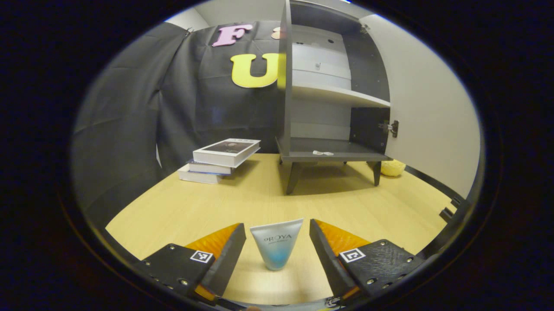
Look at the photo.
[request] How far from the camera would you say the spot at (263, 119) is? Measure in centimeters. A rough figure will do.
[reply] 77 cm
[request] which one is more distant the spot at (236, 237) or the spot at (286, 177)
[reply] the spot at (286, 177)
[request] What's the length of the vector from the spot at (249, 150) to the spot at (321, 92)? Measure in centimeters. A rough figure will do.
[reply] 31 cm
[request] What's the camera depth reading for the spot at (197, 77)? Measure in centimeters. A rough figure will do.
[reply] 65 cm
[request] Looking at this photo, what's the depth of the spot at (249, 150)? Measure in centimeters. A rough figure will do.
[reply] 47 cm
[request] Distance, the spot at (203, 88) to the spot at (263, 119)? Measure in centimeters. A rough figure will do.
[reply] 46 cm
